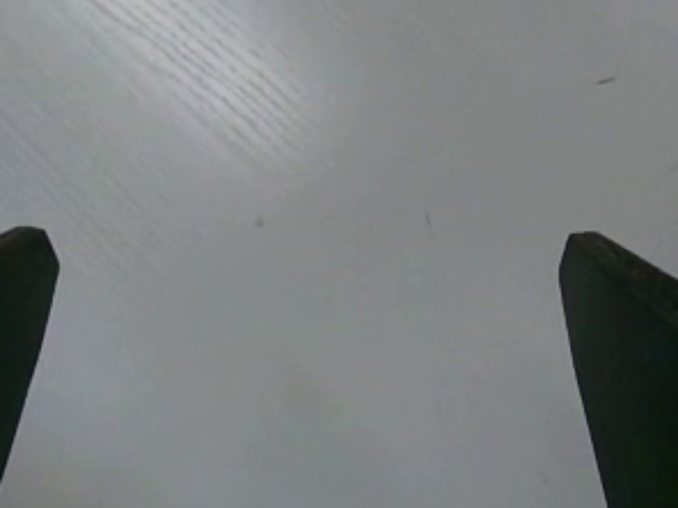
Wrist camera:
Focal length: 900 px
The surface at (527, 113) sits 0.387m from the camera.
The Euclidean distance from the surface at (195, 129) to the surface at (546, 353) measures 0.177m.
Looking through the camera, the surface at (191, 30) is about 0.386m away.
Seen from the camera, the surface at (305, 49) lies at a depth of 0.386m.
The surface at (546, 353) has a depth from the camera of 0.388m.
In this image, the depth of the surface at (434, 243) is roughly 0.387m.
